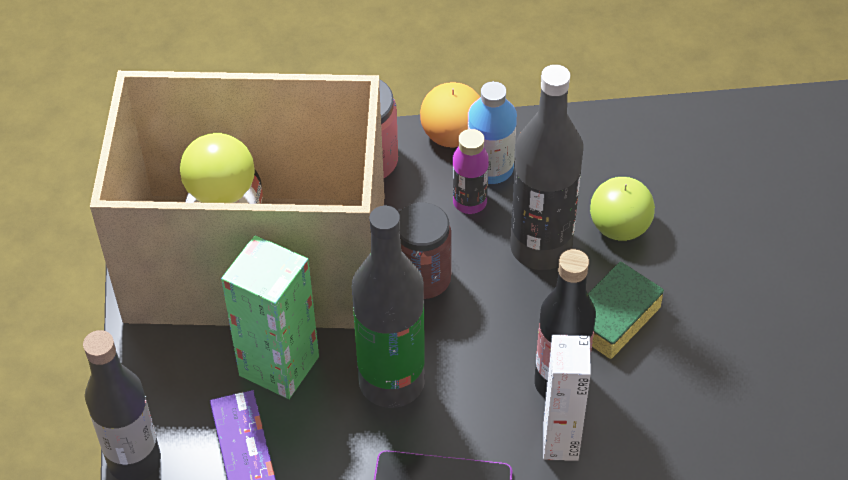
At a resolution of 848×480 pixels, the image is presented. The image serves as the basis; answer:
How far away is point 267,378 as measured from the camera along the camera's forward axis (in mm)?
1788

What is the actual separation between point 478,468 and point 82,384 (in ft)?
3.576

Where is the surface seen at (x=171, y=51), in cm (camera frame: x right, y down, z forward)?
(-49.4, -36.9, 309.1)

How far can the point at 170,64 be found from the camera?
10.072 feet

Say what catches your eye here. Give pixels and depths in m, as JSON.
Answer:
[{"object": "sponge", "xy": [622, 307], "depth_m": 1.830}]

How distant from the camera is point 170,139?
189.2 cm

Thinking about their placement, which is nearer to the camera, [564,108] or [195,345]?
[564,108]

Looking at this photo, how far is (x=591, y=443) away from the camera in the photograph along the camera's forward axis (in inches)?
69.37

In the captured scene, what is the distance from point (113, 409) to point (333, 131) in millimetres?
445

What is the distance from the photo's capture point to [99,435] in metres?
1.672

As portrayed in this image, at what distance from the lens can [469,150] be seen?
1876 millimetres

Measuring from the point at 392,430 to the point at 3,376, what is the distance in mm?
1090

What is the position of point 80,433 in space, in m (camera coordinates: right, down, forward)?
(-0.559, 0.315, 2.569)

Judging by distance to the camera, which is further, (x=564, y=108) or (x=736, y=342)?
(x=736, y=342)

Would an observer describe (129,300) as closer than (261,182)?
Yes

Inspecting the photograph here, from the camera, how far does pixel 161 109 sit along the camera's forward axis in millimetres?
1850

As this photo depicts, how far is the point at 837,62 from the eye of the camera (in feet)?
10.037

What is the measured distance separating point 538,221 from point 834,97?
0.501m
